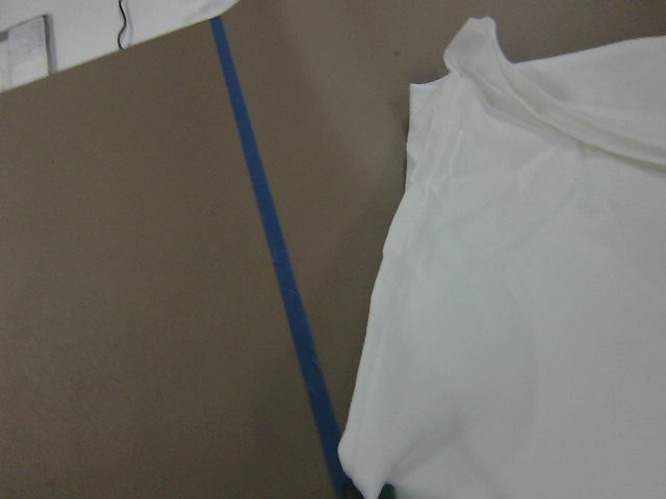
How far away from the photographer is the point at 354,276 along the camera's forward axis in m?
0.27

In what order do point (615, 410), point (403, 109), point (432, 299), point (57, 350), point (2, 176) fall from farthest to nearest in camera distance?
point (2, 176) > point (403, 109) > point (57, 350) > point (432, 299) > point (615, 410)

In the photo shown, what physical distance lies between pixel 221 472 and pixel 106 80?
323 millimetres

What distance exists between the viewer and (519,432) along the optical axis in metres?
0.21

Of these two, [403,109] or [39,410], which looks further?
[403,109]

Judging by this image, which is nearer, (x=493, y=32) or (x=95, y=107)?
(x=493, y=32)

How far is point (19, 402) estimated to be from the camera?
0.874ft

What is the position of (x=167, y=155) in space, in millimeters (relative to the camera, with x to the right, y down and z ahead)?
(-117, -68, 339)

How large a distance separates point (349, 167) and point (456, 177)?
0.07 m

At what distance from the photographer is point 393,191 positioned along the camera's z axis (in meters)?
0.29

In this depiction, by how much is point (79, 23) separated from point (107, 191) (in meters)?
0.45

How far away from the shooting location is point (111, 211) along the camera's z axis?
0.32 m

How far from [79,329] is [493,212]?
0.25m

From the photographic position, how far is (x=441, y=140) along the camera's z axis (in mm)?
299

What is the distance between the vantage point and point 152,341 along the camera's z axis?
269 mm

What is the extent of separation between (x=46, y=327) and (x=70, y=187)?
4.20 inches

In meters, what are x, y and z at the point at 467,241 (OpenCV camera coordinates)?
(0.072, -0.006, 0.261)

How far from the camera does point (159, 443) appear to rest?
24.0 centimetres

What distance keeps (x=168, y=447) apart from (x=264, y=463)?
0.05 metres

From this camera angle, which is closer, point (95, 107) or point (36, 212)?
point (36, 212)

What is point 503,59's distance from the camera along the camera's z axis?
0.32 metres

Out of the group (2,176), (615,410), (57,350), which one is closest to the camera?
(615,410)

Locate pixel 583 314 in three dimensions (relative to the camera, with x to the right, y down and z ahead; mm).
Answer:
(119, 30, 231)
